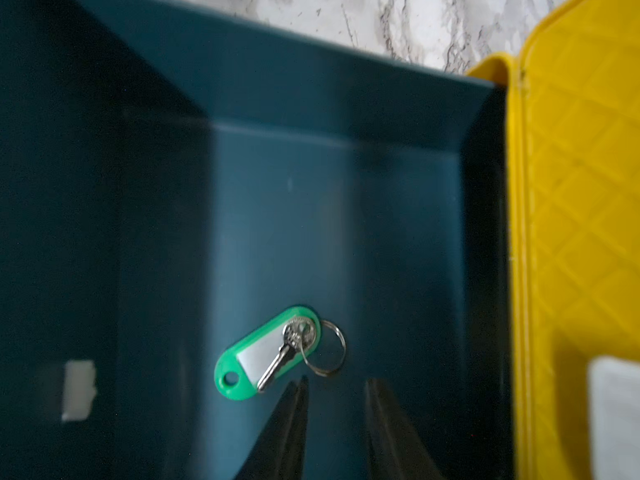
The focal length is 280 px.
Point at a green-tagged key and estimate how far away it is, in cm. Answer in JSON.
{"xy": [264, 354], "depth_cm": 11.9}
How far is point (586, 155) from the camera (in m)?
0.064
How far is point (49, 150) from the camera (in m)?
0.068
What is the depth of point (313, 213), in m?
0.132
